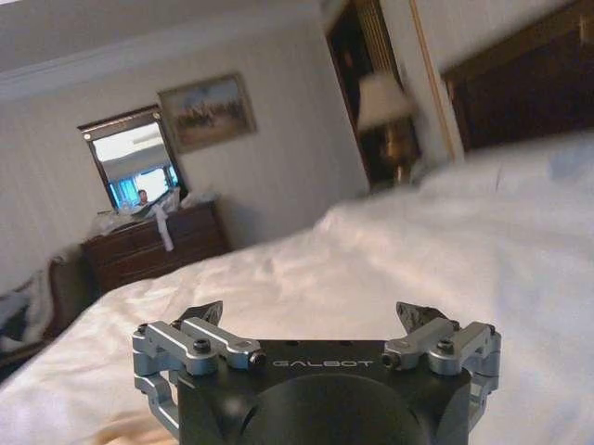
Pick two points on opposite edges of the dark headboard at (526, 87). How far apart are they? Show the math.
True size ≈ 46.0 cm
Edge pixels: (516, 32), (536, 137)
Size in the image = √((536 − 516)² + (137 − 32)²) = 107 px
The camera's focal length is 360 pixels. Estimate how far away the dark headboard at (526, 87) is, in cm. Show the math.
Depth = focal length × true size / size in the image = 360 × 46.0 / 107 = 154.8 cm
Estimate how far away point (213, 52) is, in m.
3.479
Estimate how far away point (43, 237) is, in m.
3.385
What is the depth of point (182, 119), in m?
3.487
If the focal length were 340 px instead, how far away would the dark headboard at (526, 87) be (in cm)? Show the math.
Depth = focal length × true size / size in the image = 340 × 46.0 / 107 = 146.2 cm
